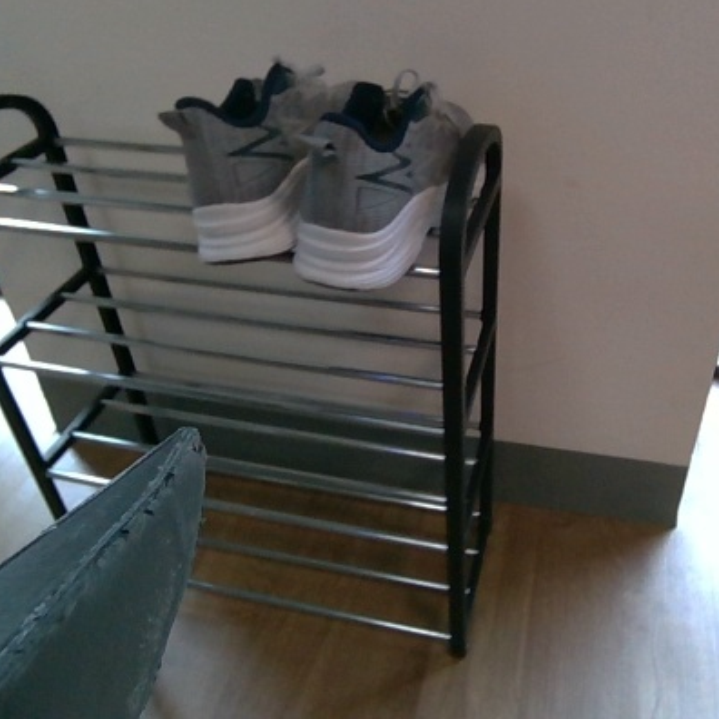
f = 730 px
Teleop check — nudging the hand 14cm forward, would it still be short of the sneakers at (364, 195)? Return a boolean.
True
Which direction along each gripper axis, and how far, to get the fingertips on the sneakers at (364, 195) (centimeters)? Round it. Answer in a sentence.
Measured from the fingertips in gripper coordinates, the sneakers at (364, 195) lie 6cm left, 10cm down and 34cm forward.
